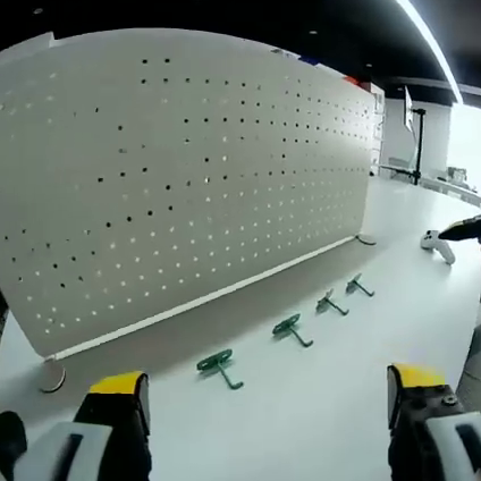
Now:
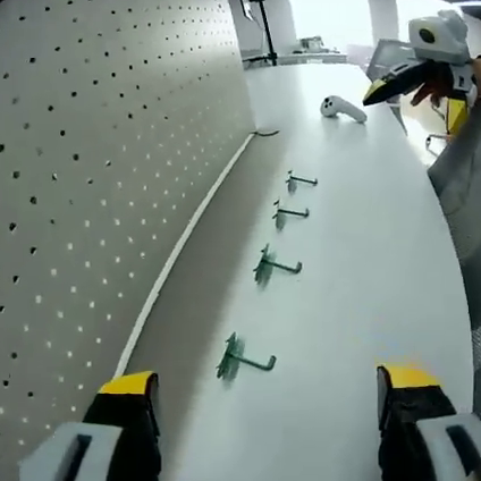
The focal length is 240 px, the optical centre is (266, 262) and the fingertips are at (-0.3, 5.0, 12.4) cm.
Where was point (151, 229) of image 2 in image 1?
[229, 258]
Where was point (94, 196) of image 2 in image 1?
[205, 211]
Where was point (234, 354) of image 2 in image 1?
[220, 364]
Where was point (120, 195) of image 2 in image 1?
[223, 222]
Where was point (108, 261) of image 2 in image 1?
[188, 255]
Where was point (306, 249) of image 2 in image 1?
[326, 336]
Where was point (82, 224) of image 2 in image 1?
[187, 221]
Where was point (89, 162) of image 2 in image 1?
[214, 188]
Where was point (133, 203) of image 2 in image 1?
[228, 232]
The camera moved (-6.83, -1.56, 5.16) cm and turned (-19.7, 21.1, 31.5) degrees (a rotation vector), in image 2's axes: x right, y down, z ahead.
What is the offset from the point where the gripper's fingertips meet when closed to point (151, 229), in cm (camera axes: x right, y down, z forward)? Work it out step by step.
Same point in image 1: (229, 258)
Lens distortion: too large to triangulate
Estimated depth ~ 24.6 cm
Right of the camera ~ -12.9 cm
Down from the camera ~ -3.6 cm
Offset = (right, down, depth) - fingertips = (-12.9, -3.6, 24.6) - (-0.3, 5.0, 12.4) = (-12.6, -8.6, 12.2) cm
Between the fingers? no
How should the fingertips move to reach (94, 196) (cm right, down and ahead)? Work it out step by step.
Same point in image 1: (205, 211)
Lens distortion: too large to triangulate
Estimated depth ~ 16.4 cm
Right of the camera ~ -15.0 cm
Down from the camera ~ -5.7 cm
Offset = (right, down, depth) - fingertips = (-15.0, -5.7, 16.4) - (-0.3, 5.0, 12.4) = (-14.7, -10.7, 4.0) cm
Between the fingers? no
